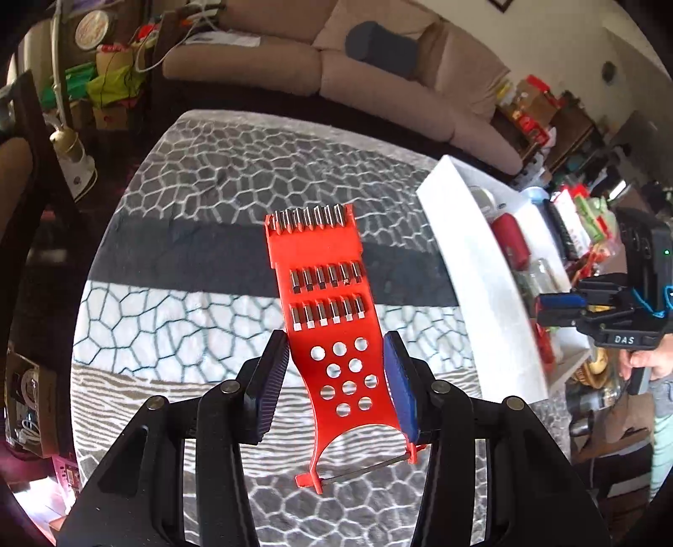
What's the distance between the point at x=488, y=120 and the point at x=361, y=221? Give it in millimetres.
approx. 1604 millimetres
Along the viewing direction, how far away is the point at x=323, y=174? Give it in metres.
approx. 0.389 metres
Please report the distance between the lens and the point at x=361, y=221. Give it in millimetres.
approx. 365 millimetres
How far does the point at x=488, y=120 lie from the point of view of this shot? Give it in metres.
approx. 1.262 metres
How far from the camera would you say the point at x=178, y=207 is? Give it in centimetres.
approx. 27.2 centimetres
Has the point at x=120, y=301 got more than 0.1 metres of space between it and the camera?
yes
